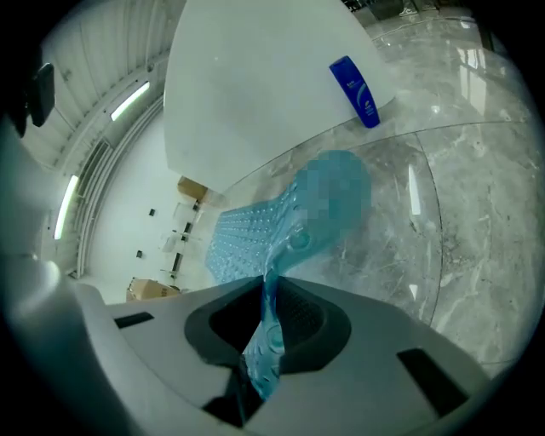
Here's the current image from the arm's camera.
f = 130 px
Query: Can you measure the point at [358, 255] to the mat @ [256, 230] (m)?
Result: 0.339
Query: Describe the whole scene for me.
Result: A wide, fisheye view looks past a gripper that is pinching a translucent blue, bumpy sheet above a shiny grey marbled surface. A blue bottle lies near a large, smooth white object. In the background are a white wall, some cardboard boxes and bright strip lights.
Query: From the camera's point of view, which is nearer: the point at [269, 226] or the point at [358, 255]?
Result: point at [358, 255]
Query: Distance between the point at [185, 183] and the point at [269, 226] please
Answer in m.
Result: 2.960
Query: Does the point at [158, 273] or the mat @ [256, 230] sit farther from the camera?
Result: point at [158, 273]
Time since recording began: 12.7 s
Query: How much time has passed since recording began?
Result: 12.7 seconds have passed since recording began.
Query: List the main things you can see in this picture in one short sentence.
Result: There is a gripper, a bumpy translucent blue sheet, a blue bottle, a large smooth white surface, cardboard boxes, ceiling lights and a shiny grey marbled floor or surface.
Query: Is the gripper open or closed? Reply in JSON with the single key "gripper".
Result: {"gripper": "closed"}
